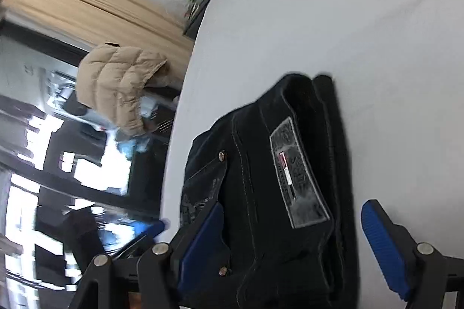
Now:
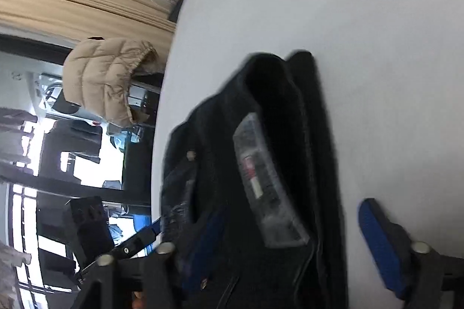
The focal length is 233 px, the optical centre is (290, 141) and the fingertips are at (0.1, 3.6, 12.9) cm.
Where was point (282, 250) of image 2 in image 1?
[306, 228]
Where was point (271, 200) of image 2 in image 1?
[299, 186]
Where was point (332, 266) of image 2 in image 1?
[347, 243]
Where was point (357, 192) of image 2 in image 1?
[367, 190]
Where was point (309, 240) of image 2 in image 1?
[330, 217]
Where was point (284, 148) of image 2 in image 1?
[310, 148]
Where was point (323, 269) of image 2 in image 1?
[340, 242]
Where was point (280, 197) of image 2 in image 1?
[308, 183]
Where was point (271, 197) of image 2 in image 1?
[300, 184]
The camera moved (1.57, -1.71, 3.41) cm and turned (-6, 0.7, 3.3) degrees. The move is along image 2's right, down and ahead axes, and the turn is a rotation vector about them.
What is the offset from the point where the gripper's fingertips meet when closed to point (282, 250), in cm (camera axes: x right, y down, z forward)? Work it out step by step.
In image 1: (306, 228)
Lens distortion: small
Without the rotation = (306, 228) rotated by (6, -0.7, -3.3) degrees = (307, 200)
Disparity in y = 200 - 250 = -50 px
Pixels from centre = 200 - 141 = 59 px
Depth = (focal length × move down - pixels from centre × move ahead) / disparity = (233 × (-1.71) - 59 × 3.41) / (-50) = (-398.43 - 201.19) / (-50) = -599.62 / (-50) = 12.0 cm
Right of the camera ≈ -0.5 cm
Down from the camera ≈ 6.1 cm
From the fingertips = (right, down, depth) - fingertips = (-0.5, 6.1, 12.0) - (0.1, 3.6, 12.9) = (-0.6, 2.5, -0.9) cm
If I closed now, would that point be between the fingertips? no
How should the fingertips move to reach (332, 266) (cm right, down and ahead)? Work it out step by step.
In image 1: (347, 243)
Lens distortion: too large to triangulate
Depth ≈ 11.5 cm
Right of the camera ≈ 2.3 cm
Down from the camera ≈ 6.9 cm
From the fingertips = (right, down, depth) - fingertips = (2.3, 6.9, 11.5) - (0.1, 3.6, 12.9) = (2.2, 3.3, -1.4) cm
If I closed now, would that point be between the fingertips? no
